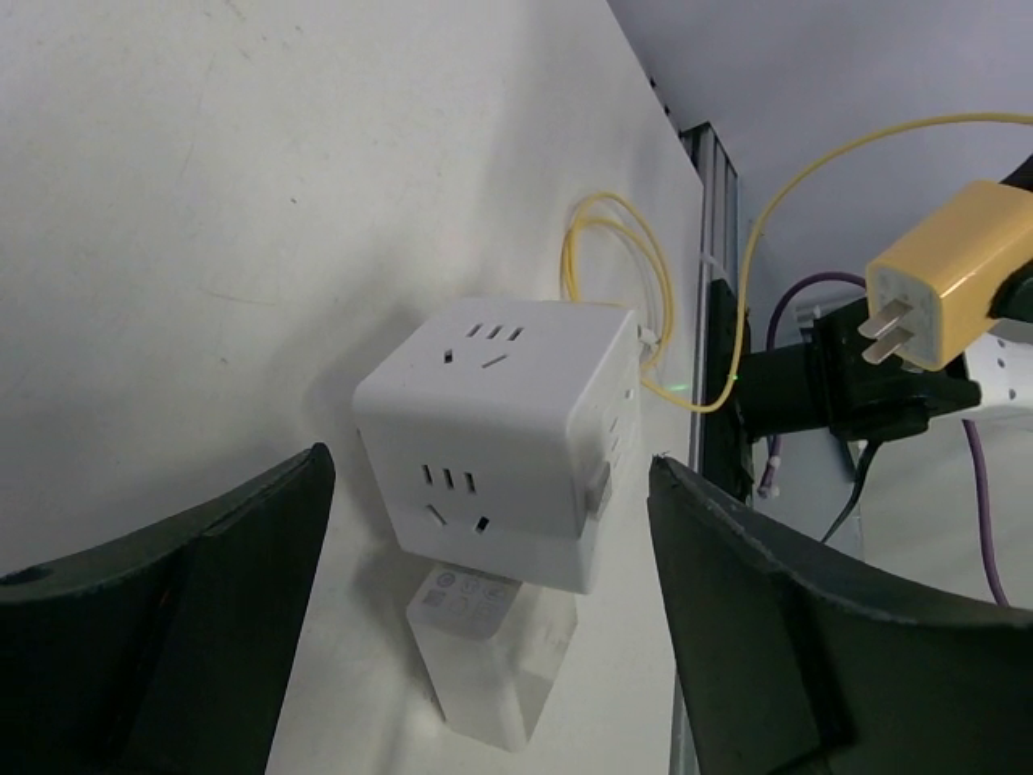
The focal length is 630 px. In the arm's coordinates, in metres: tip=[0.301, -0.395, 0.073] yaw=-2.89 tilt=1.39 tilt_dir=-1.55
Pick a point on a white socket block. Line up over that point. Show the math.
White socket block: pixel (496, 420)
Where the gripper would land: (489, 466)
Gap right in the image ≈ -0.005 m
Gap up in the image ≈ 0.009 m
Image right, in the arm's axes = (cos(yaw), sin(yaw)) = (cos(-2.89), sin(-2.89)) = (-0.969, -0.249)
Image up, in the arm's axes = (-sin(yaw), cos(yaw)) = (0.249, -0.969)
Move = gap right × image right + gap up × image up = -0.005 × (-0.969, -0.249) + 0.009 × (0.249, -0.969) = (0.007, -0.007) m
New position = tip + move = (0.301, -0.395) + (0.007, -0.007) = (0.308, -0.402) m
Distance to move = √(0.007² + (-0.007)²) = 0.010 m
Lined up to begin with (within 0.02 m)? 0.010 < 0.02, so yes
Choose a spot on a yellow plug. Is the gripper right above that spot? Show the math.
Yellow plug: pixel (933, 283)
Where the gripper would land: (489, 466)
Gap right in the image ≈ 0.093 m
Gap up in the image ≈ 0.061 m
Image right, in the arm's axes = (cos(yaw), sin(yaw)) = (cos(-2.89), sin(-2.89)) = (-0.969, -0.249)
Image up, in the arm's axes = (-sin(yaw), cos(yaw)) = (0.249, -0.969)
Move = gap right × image right + gap up × image up = 0.093 × (-0.969, -0.249) + 0.061 × (0.249, -0.969) = (-0.075, -0.082) m
New position = tip + move = (0.301, -0.395) + (-0.075, -0.082) = (0.226, -0.477) m
Distance to move = √((-0.075)² + (-0.082)²) = 0.111 m
Lined up (within 0.02 m)? 0.111 ≥ 0.02, so no
